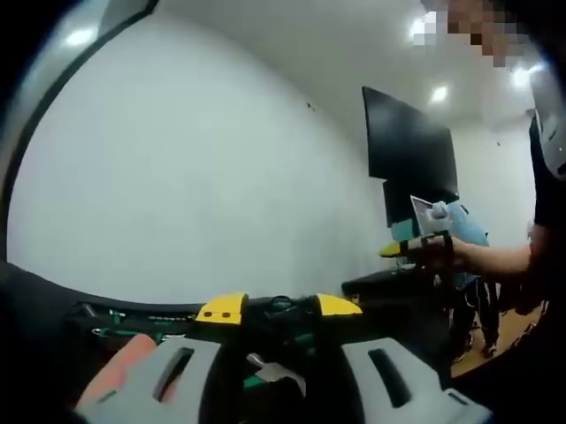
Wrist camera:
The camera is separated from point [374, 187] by 2249 mm.
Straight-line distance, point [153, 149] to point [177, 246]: 364 mm.
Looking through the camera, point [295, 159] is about 1159 mm away.
